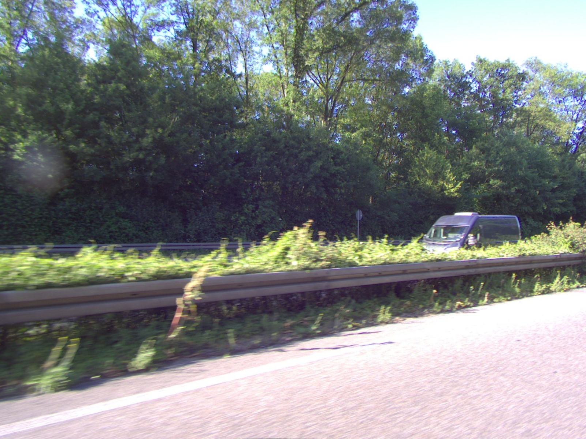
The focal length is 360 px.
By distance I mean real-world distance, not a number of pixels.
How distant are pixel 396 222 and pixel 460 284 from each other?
25.6 meters

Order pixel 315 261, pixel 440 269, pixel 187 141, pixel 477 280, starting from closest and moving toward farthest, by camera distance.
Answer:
1. pixel 315 261
2. pixel 440 269
3. pixel 477 280
4. pixel 187 141

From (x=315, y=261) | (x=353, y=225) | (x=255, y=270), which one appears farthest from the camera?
(x=353, y=225)

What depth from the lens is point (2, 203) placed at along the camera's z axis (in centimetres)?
1636

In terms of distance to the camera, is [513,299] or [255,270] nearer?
[255,270]

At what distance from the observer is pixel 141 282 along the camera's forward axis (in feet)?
12.9

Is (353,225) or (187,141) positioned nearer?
(187,141)

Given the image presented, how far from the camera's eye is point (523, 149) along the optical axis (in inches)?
1803

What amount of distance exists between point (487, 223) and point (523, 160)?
1296 inches

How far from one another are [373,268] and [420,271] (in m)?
1.30

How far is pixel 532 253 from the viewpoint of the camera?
9400 mm

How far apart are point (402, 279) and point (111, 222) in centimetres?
1687

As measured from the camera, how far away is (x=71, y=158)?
62.1 feet

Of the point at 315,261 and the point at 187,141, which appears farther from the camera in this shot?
the point at 187,141

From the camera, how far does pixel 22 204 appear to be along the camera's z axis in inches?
655

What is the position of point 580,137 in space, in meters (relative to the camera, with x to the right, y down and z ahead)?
(46.85, -12.87, 61.00)

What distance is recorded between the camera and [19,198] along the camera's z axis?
16.6m

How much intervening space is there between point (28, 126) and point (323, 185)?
59.8ft

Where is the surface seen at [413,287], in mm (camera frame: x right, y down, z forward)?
(2230, 1211, 6775)

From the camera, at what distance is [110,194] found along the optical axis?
19122mm

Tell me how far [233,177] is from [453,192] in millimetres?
21189

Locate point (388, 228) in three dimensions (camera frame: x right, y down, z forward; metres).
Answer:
(8.44, 0.80, 32.46)

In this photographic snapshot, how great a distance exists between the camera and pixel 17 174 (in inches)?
664
